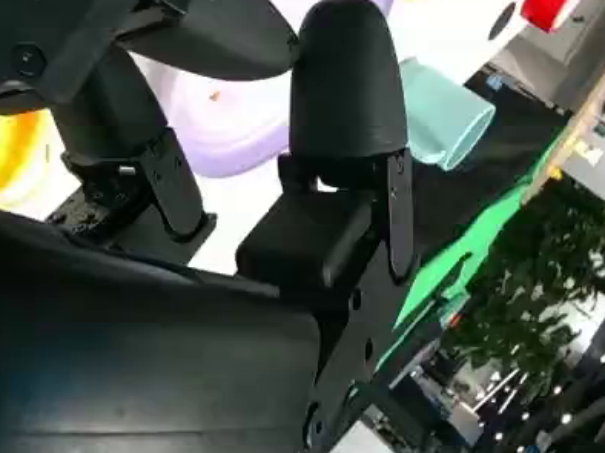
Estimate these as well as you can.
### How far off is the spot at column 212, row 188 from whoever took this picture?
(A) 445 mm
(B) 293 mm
(A)

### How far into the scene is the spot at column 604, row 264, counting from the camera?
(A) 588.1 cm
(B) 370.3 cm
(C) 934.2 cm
(B)

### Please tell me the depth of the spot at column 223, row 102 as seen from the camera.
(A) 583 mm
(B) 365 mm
(B)

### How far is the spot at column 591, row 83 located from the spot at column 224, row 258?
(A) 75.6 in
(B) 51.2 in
(A)

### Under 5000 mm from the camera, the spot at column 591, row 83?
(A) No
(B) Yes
(B)

